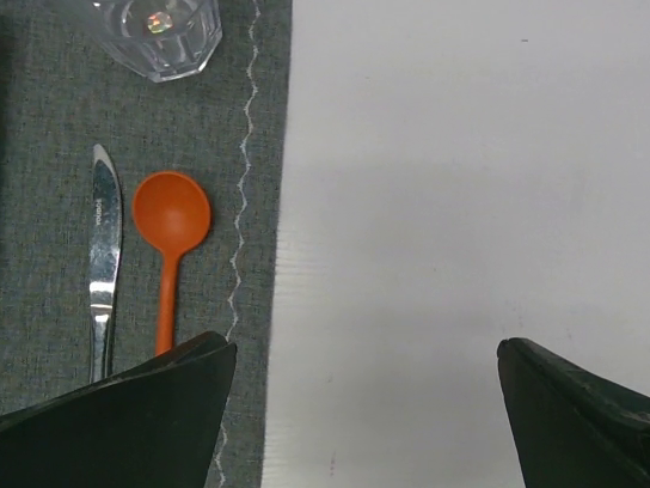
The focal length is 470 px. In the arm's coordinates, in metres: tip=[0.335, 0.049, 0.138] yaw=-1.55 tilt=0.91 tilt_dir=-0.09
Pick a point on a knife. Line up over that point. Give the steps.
Knife: pixel (108, 200)
Where the gripper would land: (336, 323)
Gap right in the picture ≈ -0.128 m
Gap up in the picture ≈ 0.068 m
Picture right, in the arm's axes = (cos(yaw), sin(yaw)) = (cos(-1.55), sin(-1.55)) = (0.021, -1.000)
Picture up, in the arm's axes = (-sin(yaw), cos(yaw)) = (1.000, 0.021)
Move = gap right · picture right + gap up · picture up = -0.128 · (0.021, -1.000) + 0.068 · (1.000, 0.021) = (0.065, 0.129) m
Goal = tip + move = (0.335, 0.049) + (0.065, 0.129) = (0.400, 0.178) m
Distance to move = √(0.065² + 0.129²) = 0.144 m
Lined up before the move (within 0.02 m)? 0.144 ≥ 0.02, so no
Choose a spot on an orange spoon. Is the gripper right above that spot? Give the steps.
Orange spoon: pixel (172, 208)
Where the gripper would land: (336, 323)
Gap right in the picture ≈ -0.091 m
Gap up in the picture ≈ 0.062 m
Picture right, in the arm's axes = (cos(yaw), sin(yaw)) = (cos(-1.55), sin(-1.55)) = (0.021, -1.000)
Picture up, in the arm's axes = (-sin(yaw), cos(yaw)) = (1.000, 0.021)
Move = gap right · picture right + gap up · picture up = -0.091 · (0.021, -1.000) + 0.062 · (1.000, 0.021) = (0.060, 0.092) m
Goal = tip + move = (0.335, 0.049) + (0.060, 0.092) = (0.395, 0.141) m
Distance to move = √(0.060² + 0.092²) = 0.110 m
Lined up (within 0.02 m)? 0.110 ≥ 0.02, so no
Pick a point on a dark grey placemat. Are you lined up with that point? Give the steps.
Dark grey placemat: pixel (73, 101)
Where the gripper would land: (336, 323)
Gap right in the picture ≈ -0.147 m
Gap up in the picture ≈ 0.123 m
Picture right, in the arm's axes = (cos(yaw), sin(yaw)) = (cos(-1.55), sin(-1.55)) = (0.021, -1.000)
Picture up, in the arm's axes = (-sin(yaw), cos(yaw)) = (1.000, 0.021)
Move = gap right · picture right + gap up · picture up = -0.147 · (0.021, -1.000) + 0.123 · (1.000, 0.021) = (0.120, 0.150) m
Goal = tip + move = (0.335, 0.049) + (0.120, 0.150) = (0.455, 0.199) m
Distance to move = √(0.120² + 0.150²) = 0.192 m
Lined up (within 0.02 m)? 0.192 ≥ 0.02, so no
